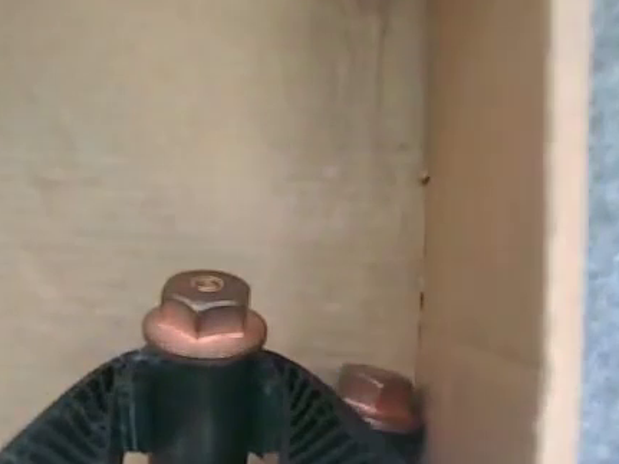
Between pixel 320,306 and pixel 194,428, the one lying at greater depth is pixel 320,306.
Looking through the camera, the held bolt at 206,312 is about 10.7 centimetres away.
The distance from the camera to pixel 62,233 exceeds that to the held sleeve at 191,441 by 4.3 centimetres.
The 3D distance between the held bolt at 206,312 and the held sleeve at 191,441 comes to 2.4 centimetres.
From where the picture was taken, pixel 333,145 is about 15.5 centimetres away.
The range from the camera to pixel 2,102 is 15.7 centimetres.
